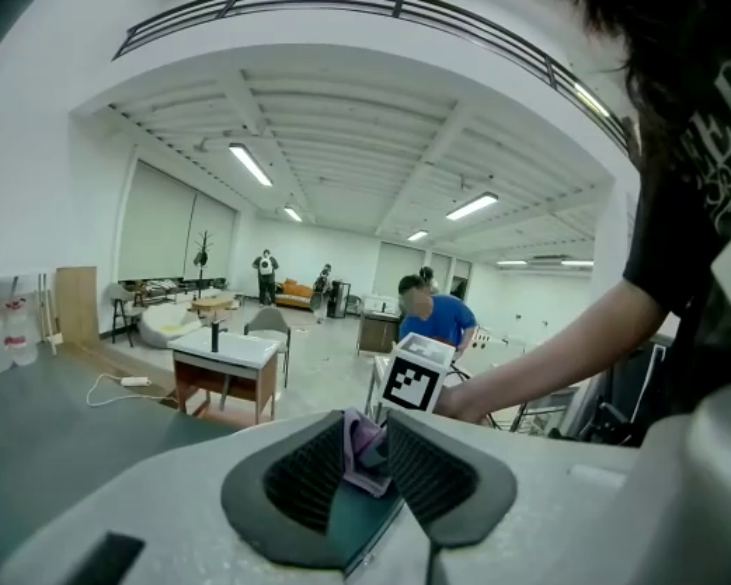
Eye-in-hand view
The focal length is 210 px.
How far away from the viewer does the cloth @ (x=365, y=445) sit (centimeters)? About 25cm.
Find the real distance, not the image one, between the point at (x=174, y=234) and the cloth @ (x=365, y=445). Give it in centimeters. About 472cm.
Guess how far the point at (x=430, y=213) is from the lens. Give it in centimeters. About 417cm.
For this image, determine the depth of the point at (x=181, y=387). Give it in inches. About 40in.
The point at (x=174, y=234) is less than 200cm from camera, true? No.
